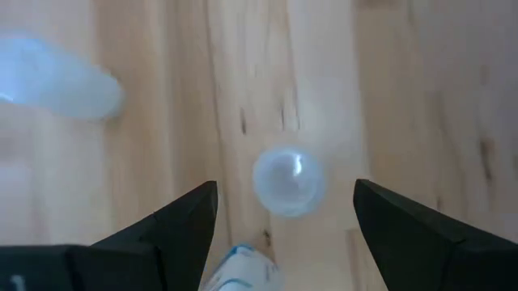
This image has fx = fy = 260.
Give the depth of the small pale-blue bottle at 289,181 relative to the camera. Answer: 17.3 centimetres
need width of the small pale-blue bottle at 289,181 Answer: 4.8 centimetres
